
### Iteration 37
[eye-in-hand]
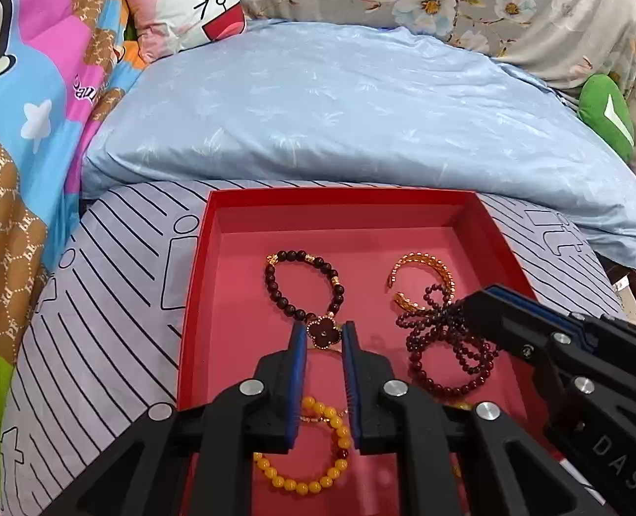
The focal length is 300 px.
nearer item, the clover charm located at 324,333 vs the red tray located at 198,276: clover charm
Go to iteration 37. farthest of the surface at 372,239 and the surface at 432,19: surface at 432,19

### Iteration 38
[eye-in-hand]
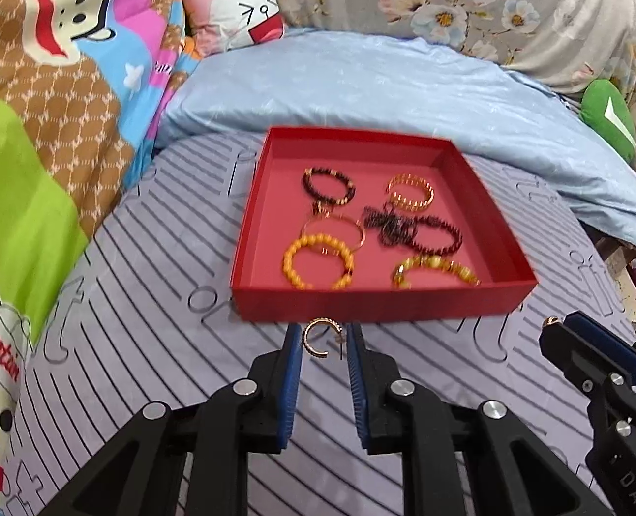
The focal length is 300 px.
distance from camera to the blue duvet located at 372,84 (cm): 53
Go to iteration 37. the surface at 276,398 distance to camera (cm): 8
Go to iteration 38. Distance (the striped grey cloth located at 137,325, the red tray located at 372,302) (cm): 19
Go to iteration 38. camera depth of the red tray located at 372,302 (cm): 21
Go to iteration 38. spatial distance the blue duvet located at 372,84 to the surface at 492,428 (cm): 61
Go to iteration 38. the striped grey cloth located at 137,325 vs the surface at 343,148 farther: surface at 343,148
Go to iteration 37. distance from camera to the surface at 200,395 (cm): 16
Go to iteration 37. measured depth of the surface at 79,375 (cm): 17
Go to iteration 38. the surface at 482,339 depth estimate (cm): 22
